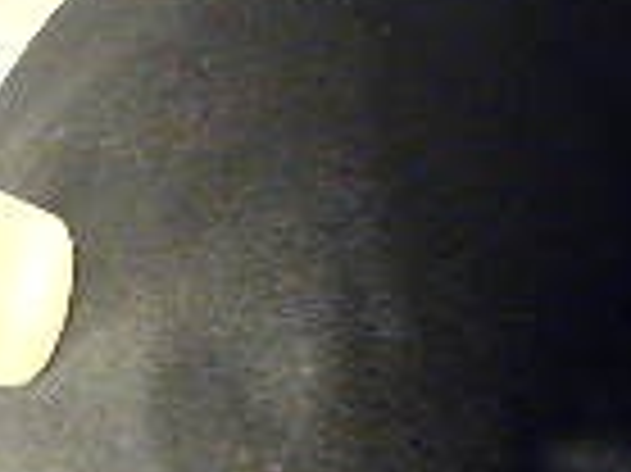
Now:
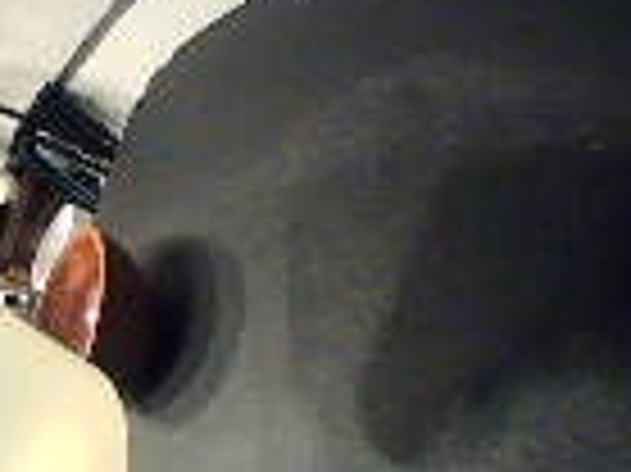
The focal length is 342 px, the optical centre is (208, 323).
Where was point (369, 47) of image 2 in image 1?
[0, 137]
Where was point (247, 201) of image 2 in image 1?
out of view
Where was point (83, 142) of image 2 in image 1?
out of view
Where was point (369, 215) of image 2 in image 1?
out of view
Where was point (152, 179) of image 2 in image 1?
out of view
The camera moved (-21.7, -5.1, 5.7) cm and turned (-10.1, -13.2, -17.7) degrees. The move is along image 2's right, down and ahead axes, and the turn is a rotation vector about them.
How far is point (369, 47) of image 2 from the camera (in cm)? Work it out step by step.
Same point in image 1: (0, 137)
Lens distortion: too large to triangulate
Estimated depth ≈ 23.0 cm
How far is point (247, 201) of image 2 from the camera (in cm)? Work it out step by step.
Same point in image 1: out of view, so can't triangulate
Estimated depth ≈ 29.6 cm
